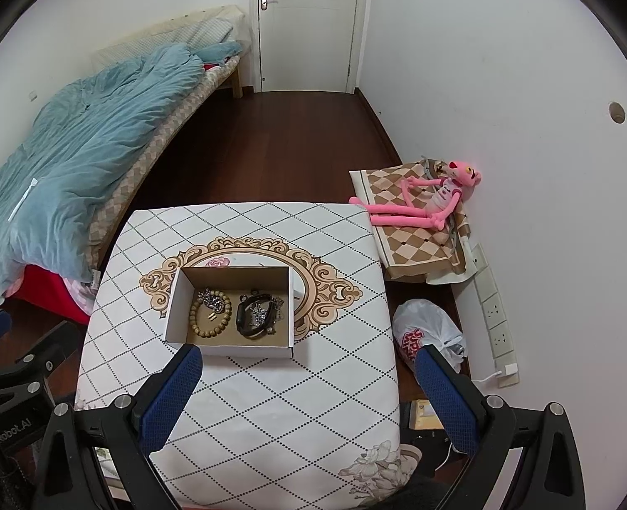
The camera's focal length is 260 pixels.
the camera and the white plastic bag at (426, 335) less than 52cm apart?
Nope
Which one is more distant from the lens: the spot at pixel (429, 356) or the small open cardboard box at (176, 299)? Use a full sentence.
Between the small open cardboard box at (176, 299) and the spot at pixel (429, 356), the one that lies farther from the camera is the small open cardboard box at (176, 299).
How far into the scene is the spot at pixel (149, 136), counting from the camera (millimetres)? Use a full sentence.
From where the picture was taken, the spot at pixel (149, 136) is about 693mm away.
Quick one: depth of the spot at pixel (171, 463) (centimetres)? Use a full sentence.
From the lens, the spot at pixel (171, 463) is about 24.0cm away.
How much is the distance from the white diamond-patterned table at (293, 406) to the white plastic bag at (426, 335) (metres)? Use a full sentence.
The white plastic bag at (426, 335) lies at a distance from the white diamond-patterned table at (293, 406) of about 0.493m.
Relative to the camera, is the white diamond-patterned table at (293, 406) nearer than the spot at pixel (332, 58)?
Yep
